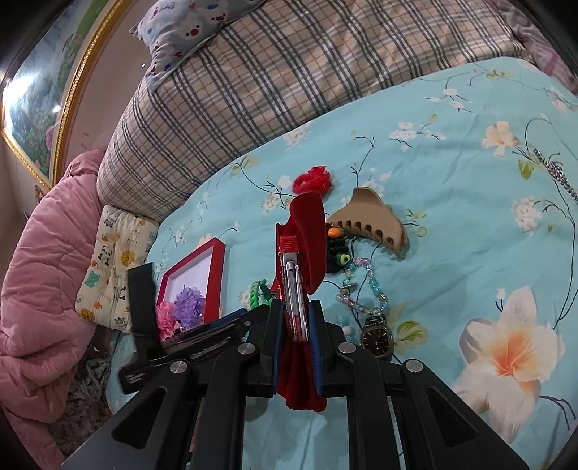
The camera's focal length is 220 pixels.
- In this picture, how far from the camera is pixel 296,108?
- Maybe 15.9 in.
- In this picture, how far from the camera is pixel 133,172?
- Maybe 20.8 in.
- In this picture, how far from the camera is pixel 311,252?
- Maybe 4.7 in.
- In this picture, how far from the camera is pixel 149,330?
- Maybe 5.9 in.
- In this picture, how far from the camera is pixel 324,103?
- Maybe 15.4 in.
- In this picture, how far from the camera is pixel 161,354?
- Maybe 5.6 in.
